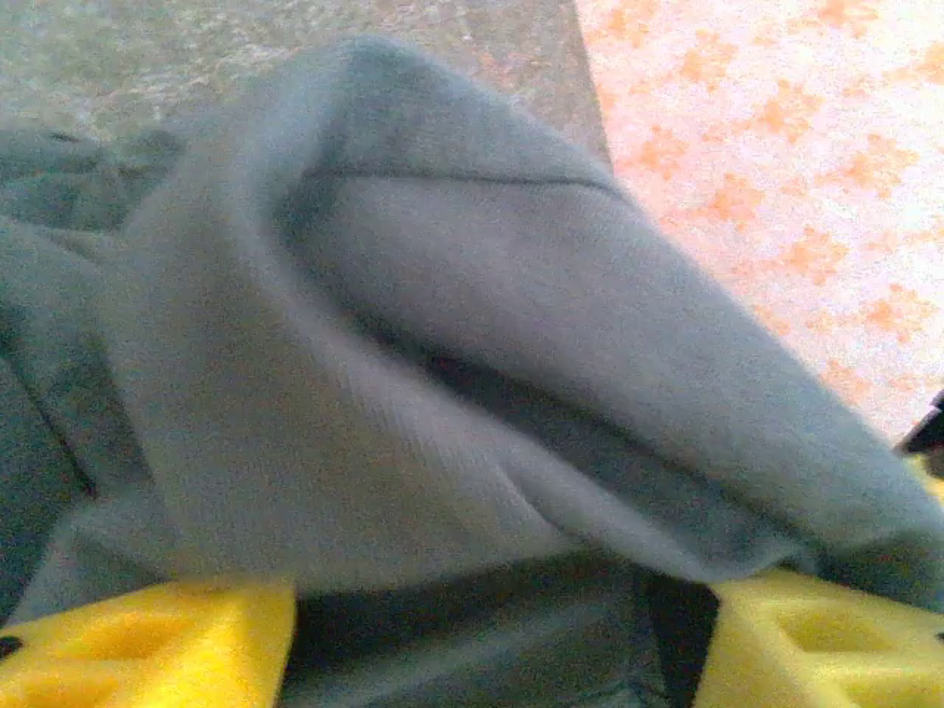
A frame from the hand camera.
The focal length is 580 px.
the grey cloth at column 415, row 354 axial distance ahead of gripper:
0.006 m
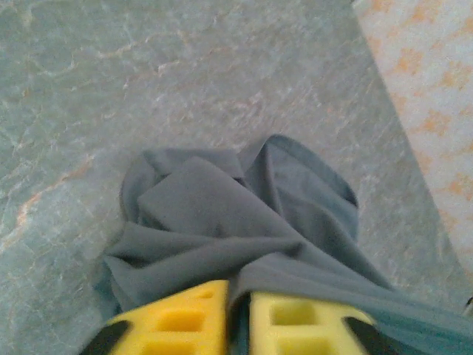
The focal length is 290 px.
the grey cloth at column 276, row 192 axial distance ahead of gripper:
0.256 m
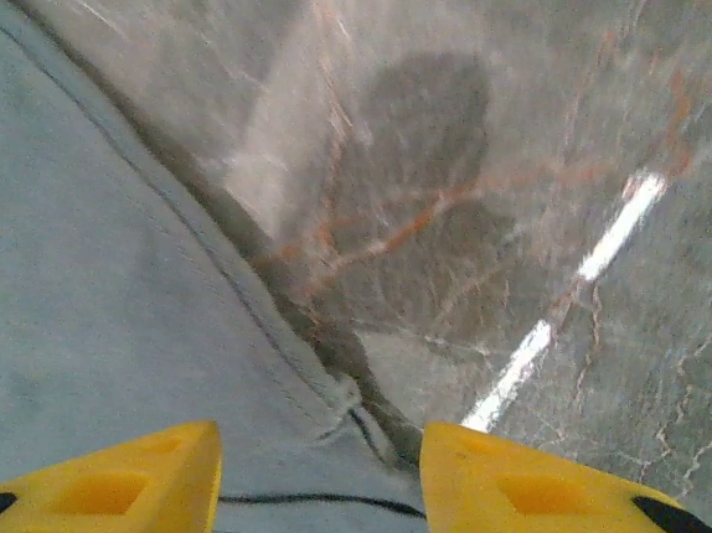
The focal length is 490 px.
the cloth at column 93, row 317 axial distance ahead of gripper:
0.048 m
